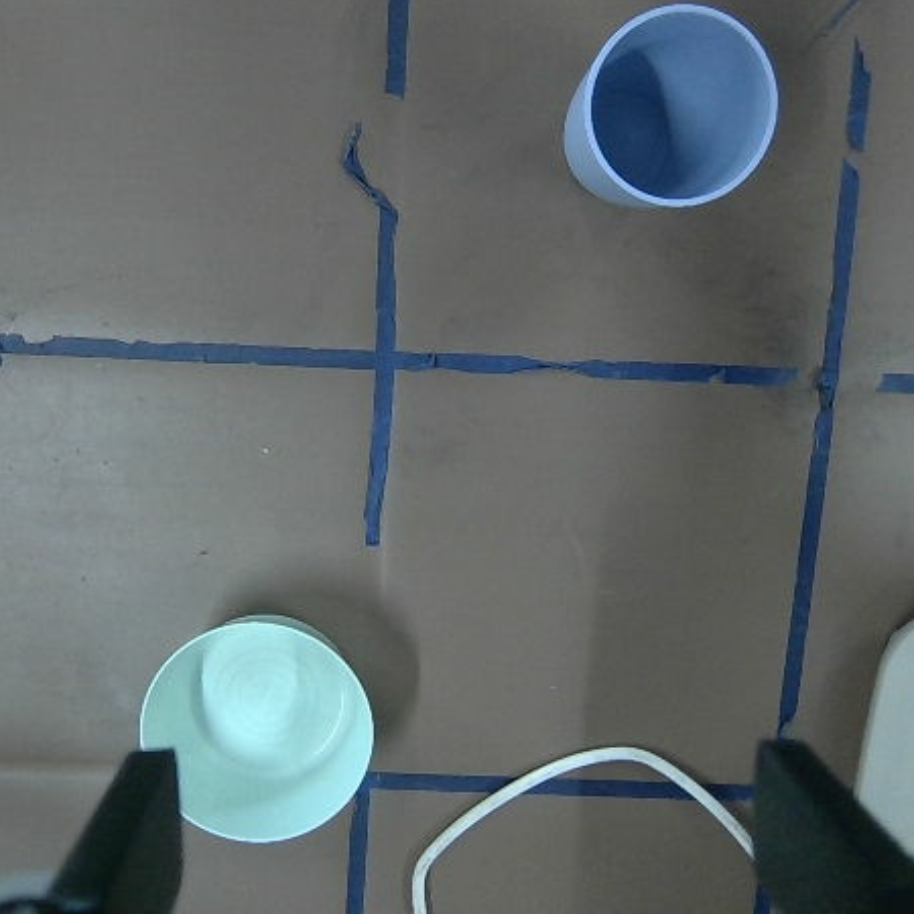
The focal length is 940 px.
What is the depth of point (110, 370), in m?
0.49
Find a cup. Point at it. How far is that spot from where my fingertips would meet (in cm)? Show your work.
Where the fingertips would meet: pixel (463, 772), depth ≈ 16.0 cm
Cup: pixel (258, 705), depth ≈ 52.0 cm
Ahead = object depth − fingertip depth = 52.0 − 16.0 = 36.0 cm
Right of the fingertips ≈ -8.9 cm
Down from the fingertips ≈ 9.9 cm
Straight-line distance = √(ahead² + right² + down²) = √(36.0² + (-8.9)² + 9.9²) = 38.4 cm
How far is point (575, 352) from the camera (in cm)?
49.5
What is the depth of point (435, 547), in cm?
51.0
